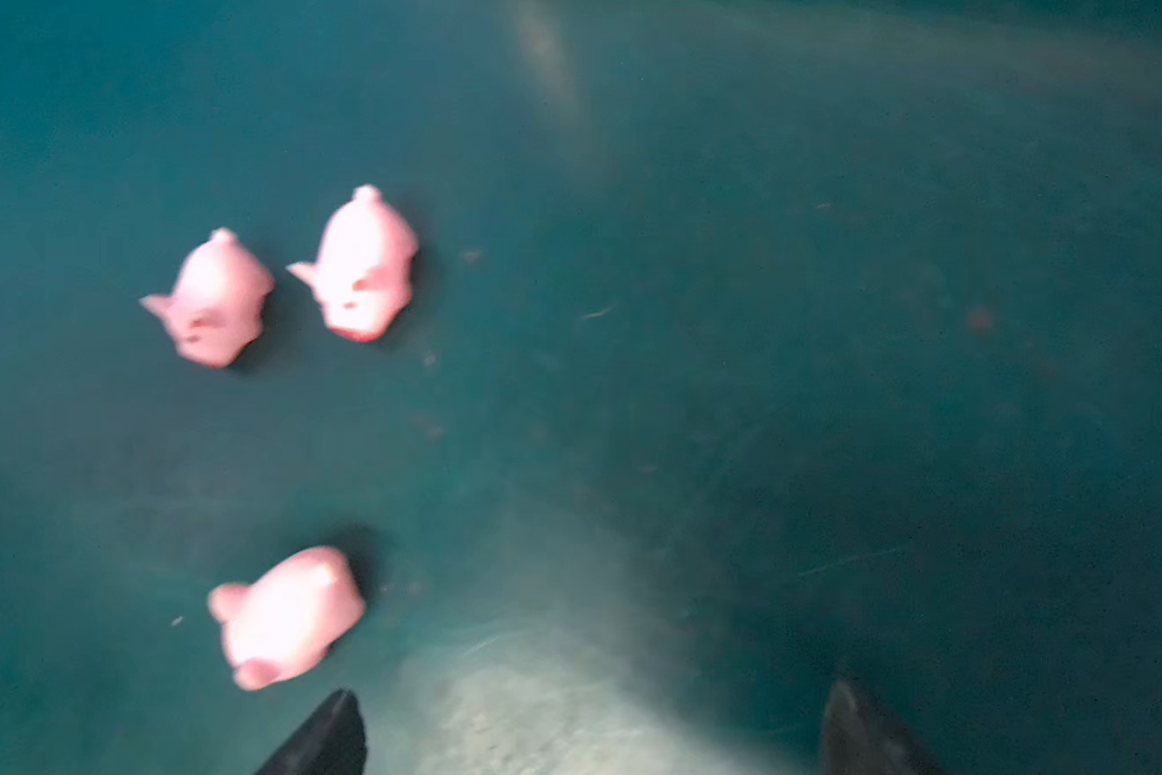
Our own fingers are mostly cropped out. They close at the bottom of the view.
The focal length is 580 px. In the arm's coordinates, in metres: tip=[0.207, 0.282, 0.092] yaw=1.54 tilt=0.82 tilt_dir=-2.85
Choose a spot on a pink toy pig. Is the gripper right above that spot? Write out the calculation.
Pink toy pig: pixel (211, 310)
Going straight down, the gripper lands at: (664, 655)
Gap right in the image ≈ -0.168 m
Gap up in the image ≈ 0.115 m
Image right, in the arm's axes = (cos(yaw), sin(yaw)) = (cos(1.54), sin(1.54)) = (0.031, 1.000)
Image up, in the arm's axes = (-sin(yaw), cos(yaw)) = (-1.000, 0.031)
Move = gap right × image right + gap up × image up = -0.168 × (0.031, 1.000) + 0.115 × (-1.000, 0.031) = (-0.120, -0.164) m
Target = tip + move = (0.207, 0.282) + (-0.120, -0.164) = (0.087, 0.118) m
Length of the move = √((-0.120)² + (-0.164)²) = 0.203 m
Lined up (within 0.02 m)? 0.203 ≥ 0.02, so no
